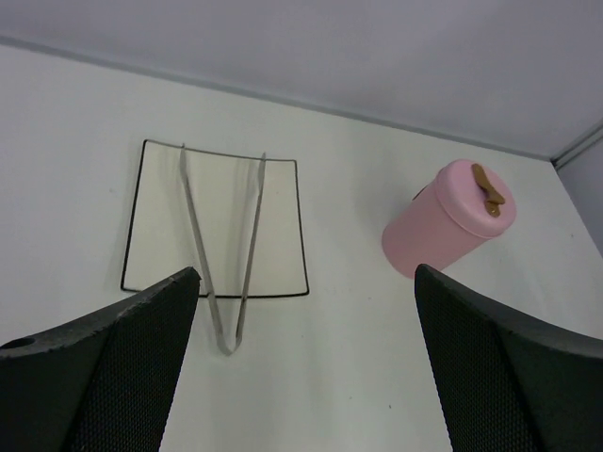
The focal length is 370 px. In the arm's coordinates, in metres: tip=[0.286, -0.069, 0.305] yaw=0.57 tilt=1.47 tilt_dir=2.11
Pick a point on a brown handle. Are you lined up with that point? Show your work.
Brown handle: pixel (495, 198)
Going straight down, the gripper lands at: (211, 394)
Offset right in the image ≈ 0.282 m
Offset up in the image ≈ 0.204 m
Image right, in the arm's axes = (cos(yaw), sin(yaw)) = (cos(0.57), sin(0.57)) = (0.842, 0.540)
Image up, in the arm's axes = (-sin(yaw), cos(yaw)) = (-0.540, 0.842)
Move = offset right * image right + offset up * image up = 0.282 * (0.842, 0.540) + 0.204 * (-0.540, 0.842) = (0.127, 0.324) m
New position = tip + move = (0.286, -0.069) + (0.127, 0.324) = (0.413, 0.255) m
Length of the move = sqrt(0.127^2 + 0.324^2) = 0.348 m
Lined up (within 0.02 m)? 0.348 >= 0.02, so no
